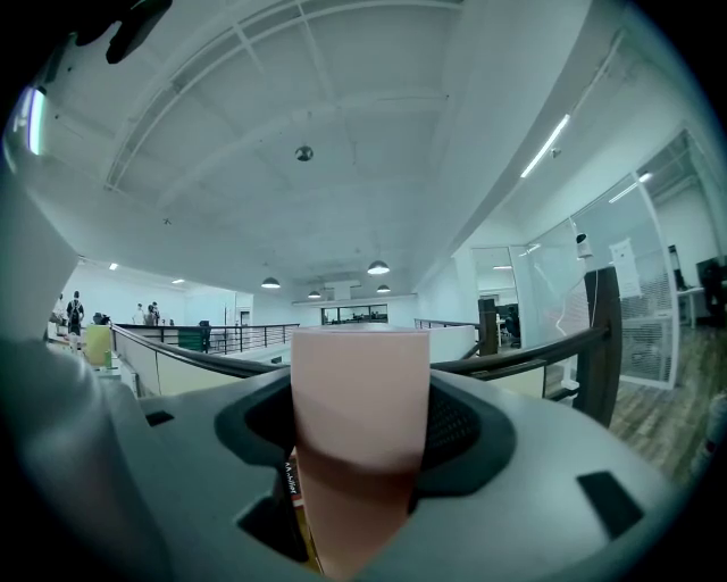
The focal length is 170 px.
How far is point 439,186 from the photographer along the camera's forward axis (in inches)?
94.45

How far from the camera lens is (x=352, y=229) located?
423.8cm

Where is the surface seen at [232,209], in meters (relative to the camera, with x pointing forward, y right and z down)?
(2.998, -2.868, -1.700)

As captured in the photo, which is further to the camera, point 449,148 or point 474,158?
point 449,148

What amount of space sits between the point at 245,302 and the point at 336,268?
11.575ft

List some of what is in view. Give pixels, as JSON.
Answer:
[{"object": "folder", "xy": [361, 388]}]

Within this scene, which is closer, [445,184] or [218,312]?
[445,184]

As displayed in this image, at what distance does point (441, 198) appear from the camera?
2.388m

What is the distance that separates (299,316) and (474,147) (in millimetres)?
7515

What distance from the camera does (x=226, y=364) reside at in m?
0.536

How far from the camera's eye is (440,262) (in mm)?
3203

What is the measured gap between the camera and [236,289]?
173.68 inches

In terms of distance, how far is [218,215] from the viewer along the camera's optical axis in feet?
10.031

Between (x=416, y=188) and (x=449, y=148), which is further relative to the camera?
(x=416, y=188)

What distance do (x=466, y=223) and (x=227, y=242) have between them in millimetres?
5433

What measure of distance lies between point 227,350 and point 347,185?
18.292ft

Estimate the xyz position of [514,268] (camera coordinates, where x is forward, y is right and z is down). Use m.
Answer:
(2.736, 2.927, -0.377)

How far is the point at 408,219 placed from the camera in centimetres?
408.5
